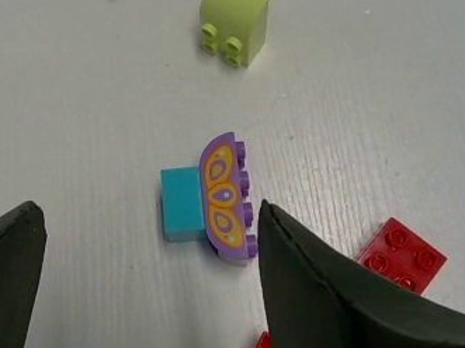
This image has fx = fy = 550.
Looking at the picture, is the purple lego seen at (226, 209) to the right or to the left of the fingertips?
Right.

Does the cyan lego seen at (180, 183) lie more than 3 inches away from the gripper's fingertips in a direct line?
Yes.

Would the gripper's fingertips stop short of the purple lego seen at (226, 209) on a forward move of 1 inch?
Yes.

